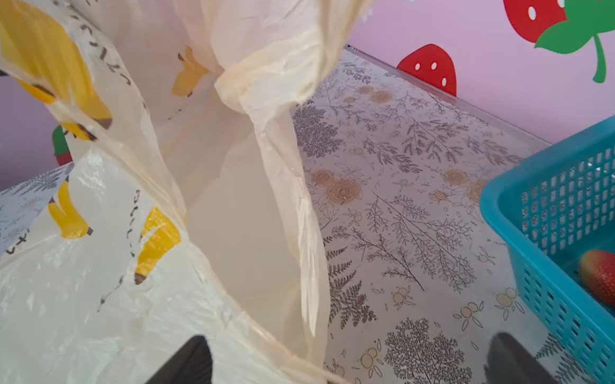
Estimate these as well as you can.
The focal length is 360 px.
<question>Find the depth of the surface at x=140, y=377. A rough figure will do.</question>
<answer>22 centimeters</answer>
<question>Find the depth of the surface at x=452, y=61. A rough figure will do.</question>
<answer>55 centimeters</answer>
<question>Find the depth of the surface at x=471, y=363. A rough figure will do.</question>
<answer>29 centimeters</answer>
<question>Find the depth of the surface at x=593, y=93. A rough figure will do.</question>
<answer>37 centimeters</answer>
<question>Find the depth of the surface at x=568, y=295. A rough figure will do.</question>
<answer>20 centimeters</answer>
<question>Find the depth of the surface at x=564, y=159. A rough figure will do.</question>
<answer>28 centimeters</answer>
